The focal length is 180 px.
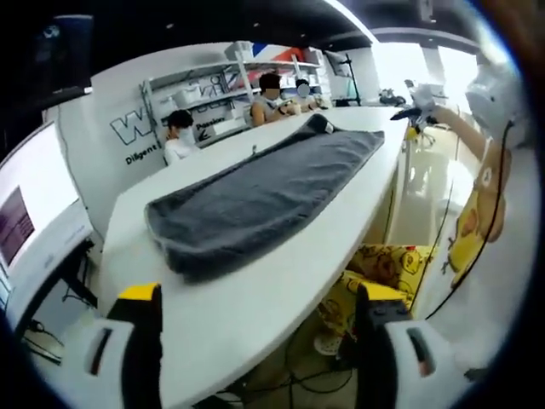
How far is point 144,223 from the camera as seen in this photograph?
391mm

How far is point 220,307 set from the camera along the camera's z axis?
0.163 m

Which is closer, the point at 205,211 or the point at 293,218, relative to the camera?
the point at 293,218

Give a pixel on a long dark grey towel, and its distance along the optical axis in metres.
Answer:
[255, 192], 0.352 metres

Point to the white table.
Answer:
(255, 281)

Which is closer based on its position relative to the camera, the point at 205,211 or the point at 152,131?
the point at 205,211

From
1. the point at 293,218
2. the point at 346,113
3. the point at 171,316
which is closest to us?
the point at 171,316

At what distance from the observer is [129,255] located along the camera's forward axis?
11.11 inches

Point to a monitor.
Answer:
(25, 221)

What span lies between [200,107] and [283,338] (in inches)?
144.55

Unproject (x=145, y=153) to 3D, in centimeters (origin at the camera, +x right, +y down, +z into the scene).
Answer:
(-202.9, -85.2, 238.7)

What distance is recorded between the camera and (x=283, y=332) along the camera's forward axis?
130mm

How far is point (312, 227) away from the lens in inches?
9.31

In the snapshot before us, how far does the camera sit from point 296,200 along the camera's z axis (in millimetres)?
287

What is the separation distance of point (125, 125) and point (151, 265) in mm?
3060

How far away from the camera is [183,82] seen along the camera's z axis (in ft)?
8.181

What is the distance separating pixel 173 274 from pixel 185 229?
93mm

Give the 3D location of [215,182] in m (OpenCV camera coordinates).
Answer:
(-0.139, -0.059, 0.459)

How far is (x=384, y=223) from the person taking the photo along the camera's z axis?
62.9 cm

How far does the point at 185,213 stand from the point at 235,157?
394 mm
